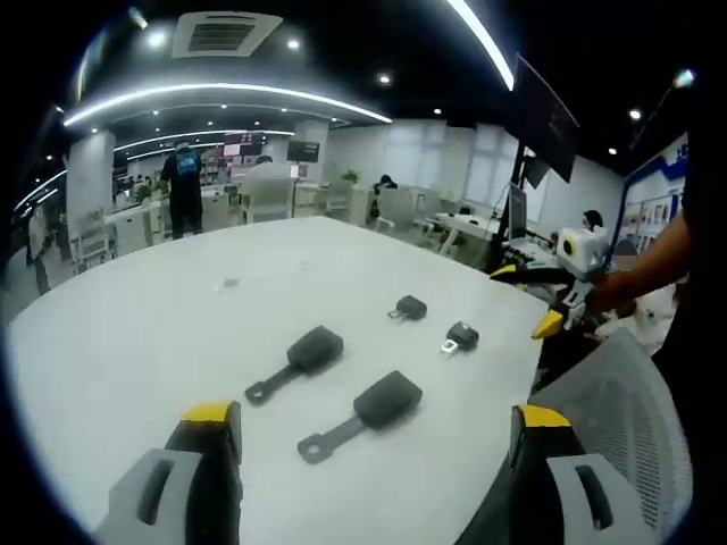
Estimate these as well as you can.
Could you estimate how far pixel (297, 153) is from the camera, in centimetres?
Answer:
The camera is 418.5cm from pixel (297, 153).
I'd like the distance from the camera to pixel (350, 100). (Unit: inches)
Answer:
I'd estimate 163.6in.
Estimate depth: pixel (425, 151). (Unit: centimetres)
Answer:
473.6cm.
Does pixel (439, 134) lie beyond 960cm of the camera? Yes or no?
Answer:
No
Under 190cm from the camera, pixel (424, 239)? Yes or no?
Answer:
No
